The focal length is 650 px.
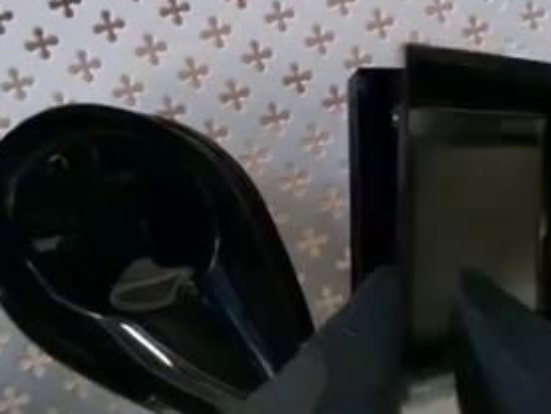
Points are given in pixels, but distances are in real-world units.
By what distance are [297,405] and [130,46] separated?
0.12 metres

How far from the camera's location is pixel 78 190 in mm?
137

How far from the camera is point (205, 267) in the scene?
13.9 cm

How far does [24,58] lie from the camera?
16.1 cm

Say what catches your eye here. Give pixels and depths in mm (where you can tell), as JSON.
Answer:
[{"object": "teardrop-shaped black plate", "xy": [136, 275], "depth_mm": 139}, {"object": "square black plate", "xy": [504, 206]}]

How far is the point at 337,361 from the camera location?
0.07 m

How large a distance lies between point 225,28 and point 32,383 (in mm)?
97

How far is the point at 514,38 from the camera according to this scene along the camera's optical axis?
0.522ft

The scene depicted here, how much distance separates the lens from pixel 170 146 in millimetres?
137

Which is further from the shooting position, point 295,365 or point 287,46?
point 287,46

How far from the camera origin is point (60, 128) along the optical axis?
0.441 ft

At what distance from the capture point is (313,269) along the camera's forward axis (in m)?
0.16

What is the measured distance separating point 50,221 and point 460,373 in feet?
0.28

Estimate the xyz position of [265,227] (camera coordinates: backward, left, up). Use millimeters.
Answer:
(-142, 2, -4)

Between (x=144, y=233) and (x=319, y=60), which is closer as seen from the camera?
(x=144, y=233)

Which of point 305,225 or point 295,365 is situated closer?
point 295,365

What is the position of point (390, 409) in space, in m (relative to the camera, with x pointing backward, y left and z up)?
(-0.067, -0.012, -0.021)

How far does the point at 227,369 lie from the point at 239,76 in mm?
70
